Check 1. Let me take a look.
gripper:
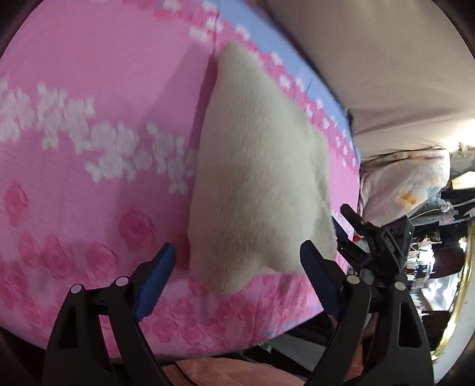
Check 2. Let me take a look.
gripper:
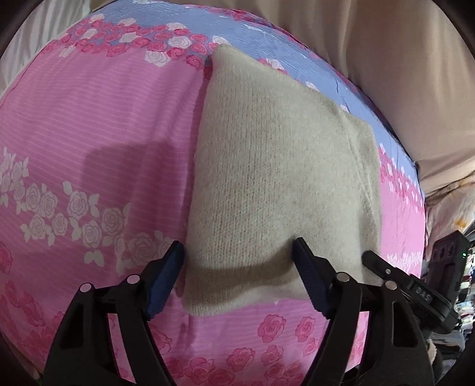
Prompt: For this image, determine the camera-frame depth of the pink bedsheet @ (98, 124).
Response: 12.4 centimeters

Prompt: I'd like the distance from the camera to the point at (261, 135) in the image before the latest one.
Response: 15.9 centimeters

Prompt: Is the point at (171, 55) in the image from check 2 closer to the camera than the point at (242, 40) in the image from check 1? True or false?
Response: True

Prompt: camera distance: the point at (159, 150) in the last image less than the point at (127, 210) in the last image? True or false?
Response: False

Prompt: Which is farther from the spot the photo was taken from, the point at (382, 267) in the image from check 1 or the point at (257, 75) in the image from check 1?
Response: The point at (382, 267) in the image from check 1

